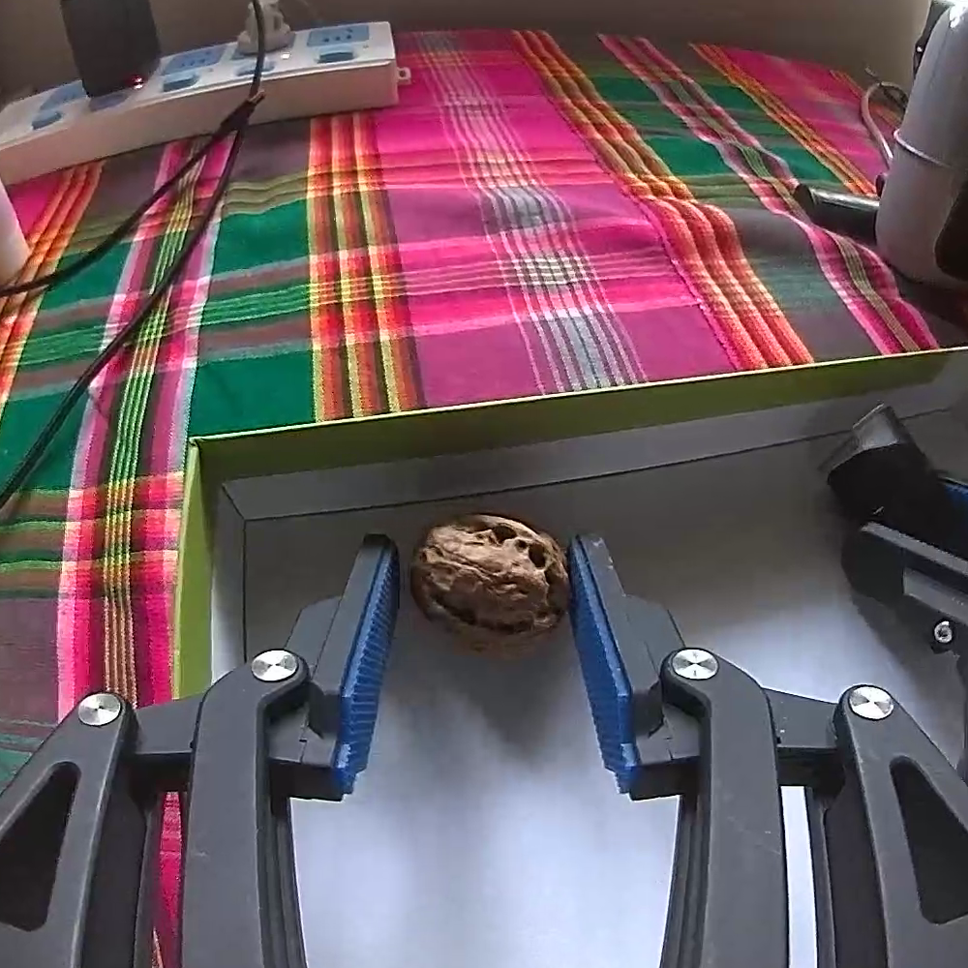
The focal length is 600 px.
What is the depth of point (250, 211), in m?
0.213
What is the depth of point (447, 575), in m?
0.108
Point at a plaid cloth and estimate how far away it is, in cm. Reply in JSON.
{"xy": [482, 206], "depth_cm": 21.7}
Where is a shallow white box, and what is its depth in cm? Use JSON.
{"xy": [676, 438], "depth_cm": 14.1}
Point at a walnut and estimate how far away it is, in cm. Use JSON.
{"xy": [489, 582], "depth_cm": 10.6}
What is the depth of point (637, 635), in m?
0.086
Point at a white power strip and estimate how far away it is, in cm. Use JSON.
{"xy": [192, 90], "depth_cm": 24.0}
